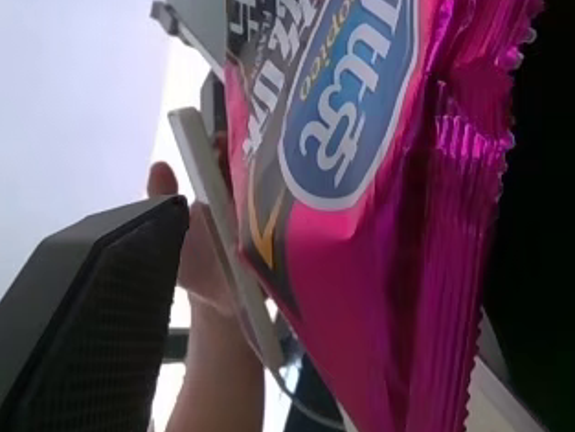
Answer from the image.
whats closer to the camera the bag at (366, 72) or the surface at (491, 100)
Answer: surface at (491, 100)
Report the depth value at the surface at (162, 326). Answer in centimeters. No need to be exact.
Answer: 10
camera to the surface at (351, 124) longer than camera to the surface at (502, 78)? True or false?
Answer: True
